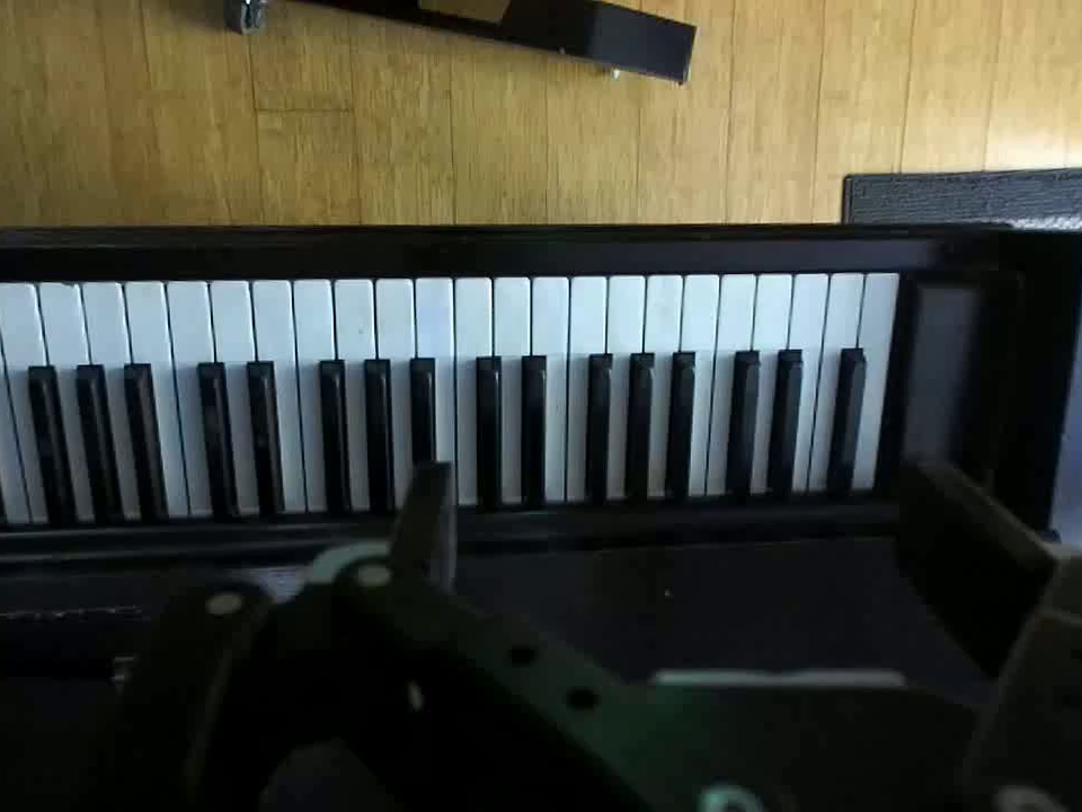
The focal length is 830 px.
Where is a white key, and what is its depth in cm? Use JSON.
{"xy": [844, 291], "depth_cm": 52.1}
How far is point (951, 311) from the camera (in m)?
0.531
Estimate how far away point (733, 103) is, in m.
1.212
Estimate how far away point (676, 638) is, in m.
0.447
